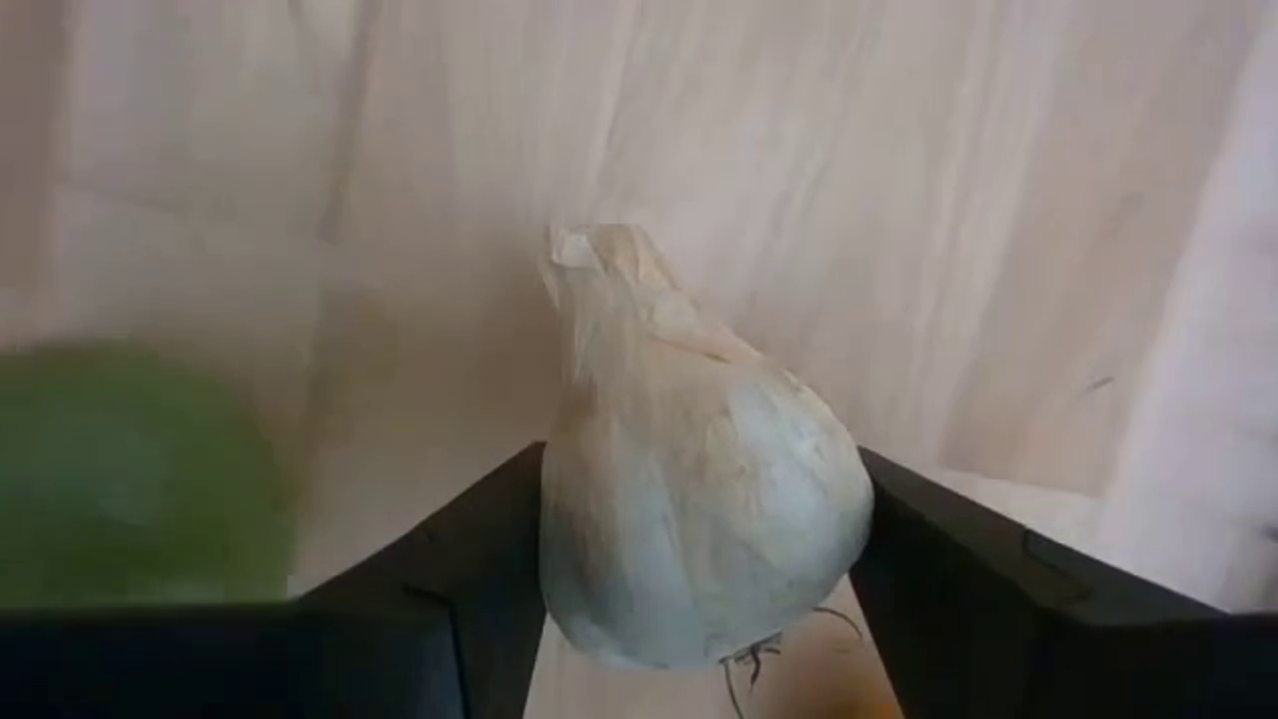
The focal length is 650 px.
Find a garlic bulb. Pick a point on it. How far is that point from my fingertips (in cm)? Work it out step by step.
Where the fingertips would meet: at (705, 475), depth ≈ 10.9 cm
Garlic bulb: at (699, 524), depth ≈ 7.8 cm
Ahead = object depth - fingertip depth = 7.8 - 10.9 = -3.1 cm
Right of the fingertips ≈ -0.4 cm
Down from the fingertips ≈ 0.1 cm
Straight-line distance = sqrt(ahead^2 + right^2 + down^2) = sqrt((-3.1)^2 + (-0.4)^2 + 0.1^2) = 3.1 cm
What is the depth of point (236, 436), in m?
0.107
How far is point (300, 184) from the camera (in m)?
0.121
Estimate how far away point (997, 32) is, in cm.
13.9
